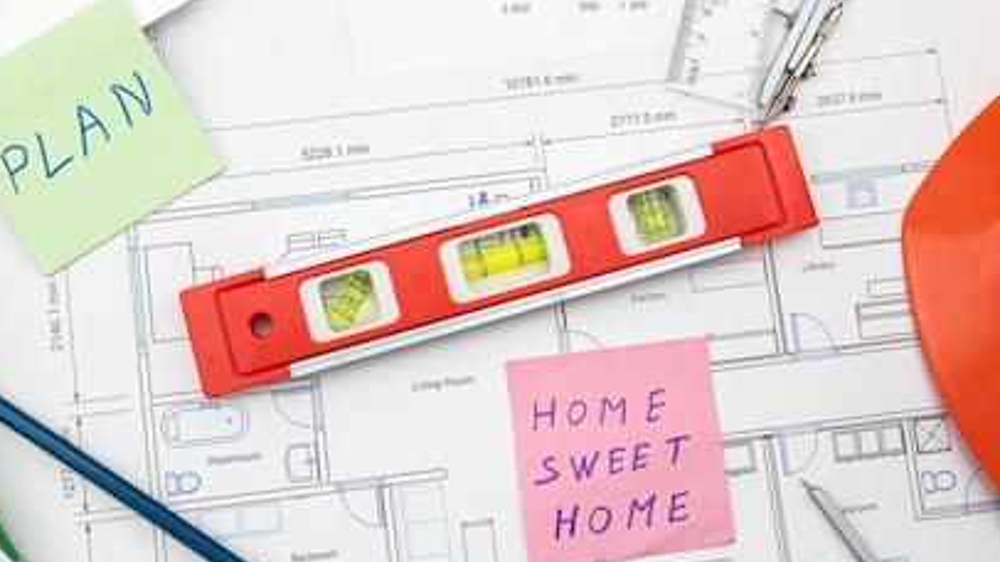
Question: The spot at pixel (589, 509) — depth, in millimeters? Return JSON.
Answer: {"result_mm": 750}

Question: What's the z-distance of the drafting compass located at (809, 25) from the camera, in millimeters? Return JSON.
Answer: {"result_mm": 765}

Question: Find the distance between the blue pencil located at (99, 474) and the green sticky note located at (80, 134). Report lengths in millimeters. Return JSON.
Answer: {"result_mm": 118}

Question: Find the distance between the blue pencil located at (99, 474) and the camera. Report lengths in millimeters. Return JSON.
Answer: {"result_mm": 731}

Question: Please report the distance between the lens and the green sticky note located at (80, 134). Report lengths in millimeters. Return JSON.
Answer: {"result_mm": 746}

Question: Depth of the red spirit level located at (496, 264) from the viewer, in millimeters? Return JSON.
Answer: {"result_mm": 747}

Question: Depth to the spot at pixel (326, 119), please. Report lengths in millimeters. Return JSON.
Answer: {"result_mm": 758}

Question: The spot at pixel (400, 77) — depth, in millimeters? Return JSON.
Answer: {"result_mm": 762}

